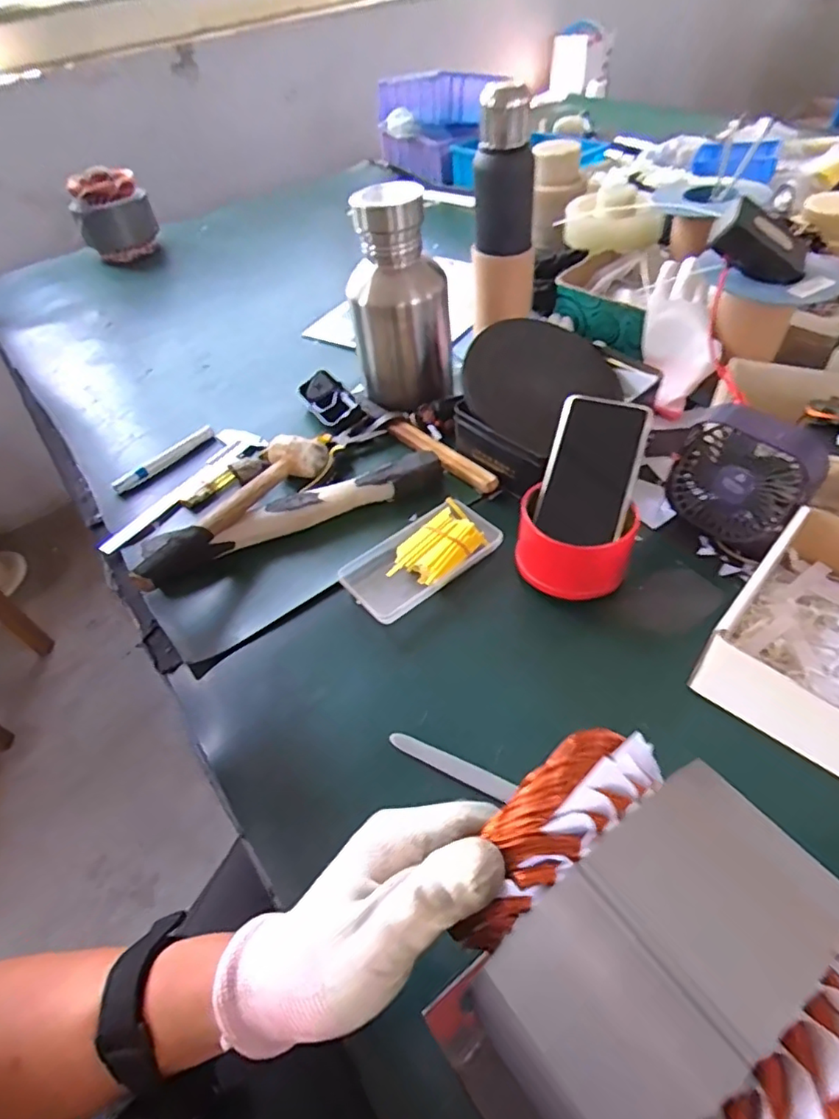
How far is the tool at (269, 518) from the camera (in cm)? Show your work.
Edges: (130, 573), (440, 461)
Actual size parallel to the image plane ~ 33.5 cm
Apparent size = sqrt((440 - 130)**2 + (573 - 461)**2) = 330 px
Focal length ~ 580 px
Distance = focal length * actual size / apparent size = 580 * 33.5 / 330 = 58.9 cm
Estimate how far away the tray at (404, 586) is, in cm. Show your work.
Edges: (357, 603), (482, 516)
Actual size parallel to the image plane ~ 14.8 cm
Apparent size = sqrt((482 - 357)**2 + (603 - 516)**2) = 152 px
Distance = focal length * actual size / apparent size = 580 * 14.8 / 152 = 56.5 cm
